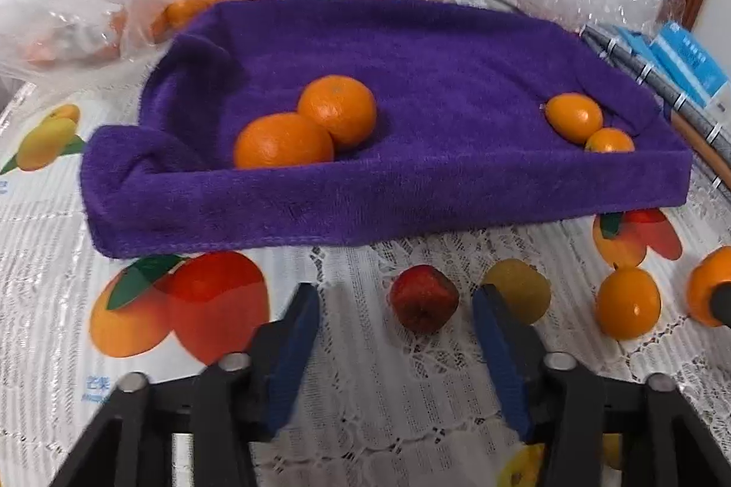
Q1. Please compare the purple towel-lined tray and the red fruit seen at [424, 302] and say which is nearer to the camera.
A1. red fruit

Q2. Give me the depth of the small orange. [centimeters]
A2. 12.4

Q3. Planning a pinch grasp: is the red fruit seen at [424, 302] narrower than the 5 centimeters finger gap?
A3. Yes.

Q4. Can you tell how far the yellow-green fruit seen at [523, 284] is from the camera? [centimeters]
A4. 12.6

